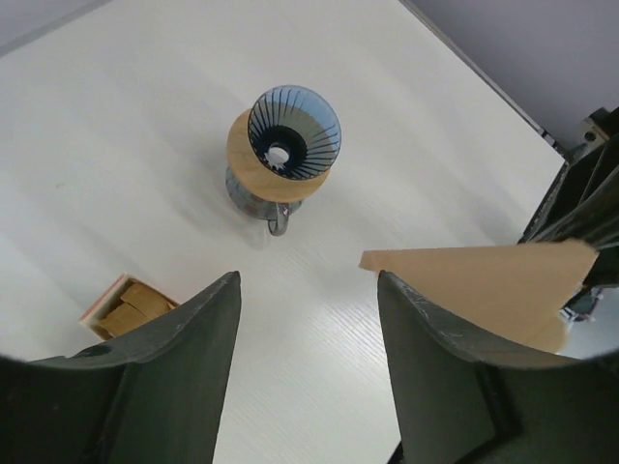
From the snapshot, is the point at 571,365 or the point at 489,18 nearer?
the point at 571,365

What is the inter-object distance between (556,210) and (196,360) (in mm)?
198

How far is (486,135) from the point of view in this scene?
672mm

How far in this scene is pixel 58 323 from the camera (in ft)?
1.35

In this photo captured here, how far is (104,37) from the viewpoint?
0.52 m

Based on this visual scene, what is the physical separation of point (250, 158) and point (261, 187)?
0.03 meters

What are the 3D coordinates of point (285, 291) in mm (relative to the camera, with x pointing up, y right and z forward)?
(-73, -35, 490)

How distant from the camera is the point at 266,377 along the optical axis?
0.46 meters

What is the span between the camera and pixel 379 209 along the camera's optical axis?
1.853 feet

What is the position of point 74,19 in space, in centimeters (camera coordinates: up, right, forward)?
(29.5, -32.7, 51.4)

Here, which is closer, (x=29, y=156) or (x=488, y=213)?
(x=29, y=156)

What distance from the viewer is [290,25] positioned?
61.5cm

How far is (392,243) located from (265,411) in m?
0.28

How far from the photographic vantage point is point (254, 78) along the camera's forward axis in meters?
0.57

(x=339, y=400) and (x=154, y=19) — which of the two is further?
(x=154, y=19)

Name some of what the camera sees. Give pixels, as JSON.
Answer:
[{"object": "glass jug", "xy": [279, 221]}]

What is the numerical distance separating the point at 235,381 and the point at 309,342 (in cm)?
10.0

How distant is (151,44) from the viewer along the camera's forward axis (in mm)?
535
